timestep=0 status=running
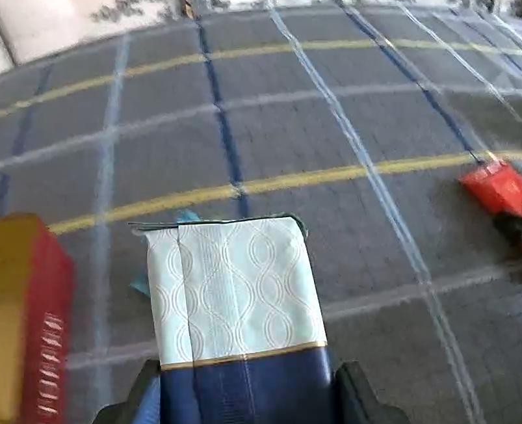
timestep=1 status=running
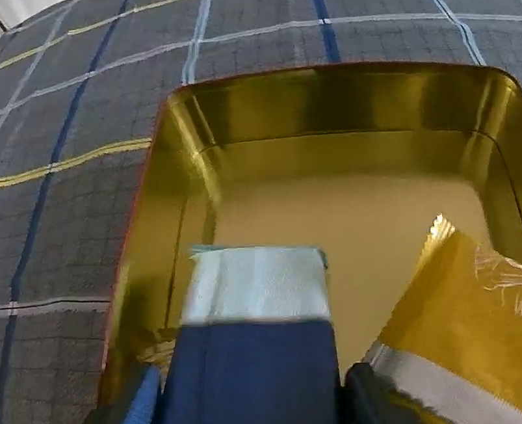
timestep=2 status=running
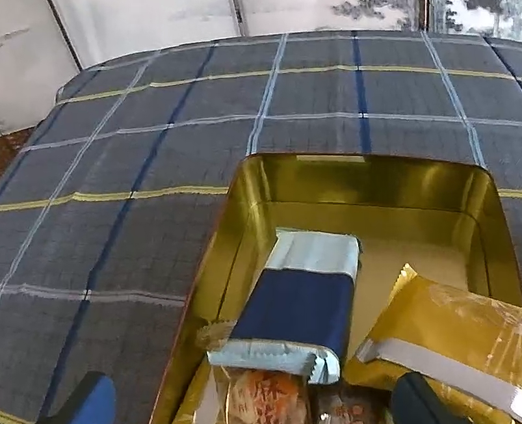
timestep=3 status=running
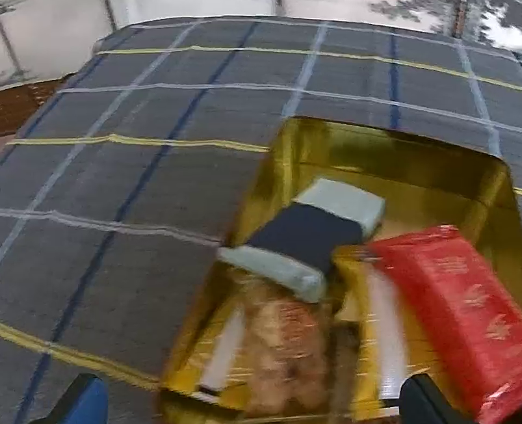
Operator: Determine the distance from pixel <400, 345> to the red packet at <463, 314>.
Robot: 32 mm
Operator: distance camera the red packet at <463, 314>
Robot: 157 mm
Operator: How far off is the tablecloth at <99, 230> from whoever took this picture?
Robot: 302 mm
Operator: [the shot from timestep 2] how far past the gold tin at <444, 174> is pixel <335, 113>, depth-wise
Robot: 139 mm
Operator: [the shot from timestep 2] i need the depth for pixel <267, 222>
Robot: 301 mm
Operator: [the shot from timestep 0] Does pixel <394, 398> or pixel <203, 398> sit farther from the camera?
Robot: Pixel <394, 398>
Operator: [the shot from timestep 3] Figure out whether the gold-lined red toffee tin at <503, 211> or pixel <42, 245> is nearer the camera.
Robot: The gold-lined red toffee tin at <503, 211>
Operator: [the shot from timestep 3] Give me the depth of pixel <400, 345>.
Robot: 162 mm
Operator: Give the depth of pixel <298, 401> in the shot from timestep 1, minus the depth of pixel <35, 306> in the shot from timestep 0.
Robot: -94 mm
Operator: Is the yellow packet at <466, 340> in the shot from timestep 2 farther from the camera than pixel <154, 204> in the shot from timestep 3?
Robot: No
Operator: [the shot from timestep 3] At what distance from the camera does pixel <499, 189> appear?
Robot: 261 mm
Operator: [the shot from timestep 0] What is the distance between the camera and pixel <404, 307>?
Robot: 227 mm
